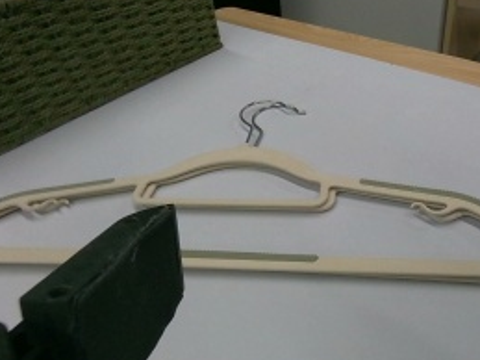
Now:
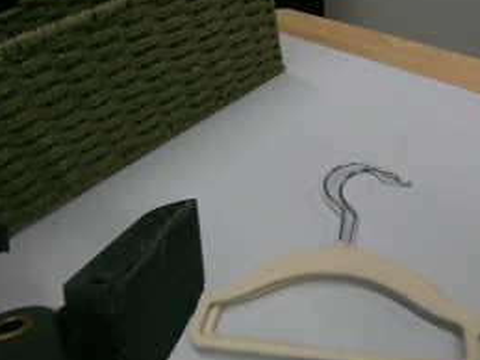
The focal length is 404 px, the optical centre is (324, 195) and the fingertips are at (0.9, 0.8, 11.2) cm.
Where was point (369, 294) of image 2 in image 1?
[264, 174]
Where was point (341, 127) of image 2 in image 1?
[261, 81]
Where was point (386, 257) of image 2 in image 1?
[277, 152]
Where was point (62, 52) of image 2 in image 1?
[39, 13]
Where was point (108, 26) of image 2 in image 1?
out of view
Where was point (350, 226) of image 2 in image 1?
[256, 137]
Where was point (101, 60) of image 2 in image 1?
[69, 22]
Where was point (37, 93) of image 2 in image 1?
[20, 43]
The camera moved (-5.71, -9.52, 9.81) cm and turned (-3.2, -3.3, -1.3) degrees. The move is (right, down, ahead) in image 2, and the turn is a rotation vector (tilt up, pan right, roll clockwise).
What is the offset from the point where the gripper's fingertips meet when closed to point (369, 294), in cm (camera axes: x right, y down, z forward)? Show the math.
Same point in image 1: (264, 174)
Lens distortion: small
Corrected for the turn = (264, 174) rotated by (3.2, 3.3, 1.3) degrees = (288, 150)
Disparity in y = 150 - 294 = -144 px
Pixels from centre = 150 - 195 = -45 px
Depth = (focal length * move down - pixels from centre * move ahead) / disparity = (404 * (-9.52) - (-45) * 9.81) / (-144) = (-3846.08 - (-441.45)) / (-144) = -3404.63 / (-144) = 23.6 cm
Right of the camera = (x - centre x) * depth / focal length = (369 - 324) * 23.6 / 404 = 2.6 cm
Down from the camera = (y - centre y) * depth / focal length = (294 - 195) * 23.6 / 404 = 5.8 cm
From the fingertips = (right, down, depth) - fingertips = (2.6, 5.8, 23.6) - (0.9, 0.8, 11.2) = (1.7, 5.0, 12.4) cm
Between the fingers? no
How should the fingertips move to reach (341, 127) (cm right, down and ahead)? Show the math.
Same point in image 1: (261, 81)
Lens distortion: small
Corrected for the turn = (261, 81) rotated by (3.2, 3.3, 1.3) degrees = (287, 56)
Disparity in y = 56 - 127 = -71 px
Pixels from centre = 56 - 195 = -139 px
Depth = (focal length * move down - pixels from centre * move ahead) / disparity = (404 * (-9.52) - (-139) * 9.81) / (-71) = (-3846.08 - (-1363.59)) / (-71) = -2482.49 / (-71) = 35.0 cm
Right of the camera = (x - centre x) * depth / focal length = (341 - 324) * 35.0 / 404 = 1.5 cm
Down from the camera = (y - centre y) * depth / focal length = (127 - 195) * 35.0 / 404 = -5.9 cm
From the fingertips = (right, down, depth) - fingertips = (1.5, -5.9, 35.0) - (0.9, 0.8, 11.2) = (0.6, -6.7, 23.8) cm
Between the fingers? no
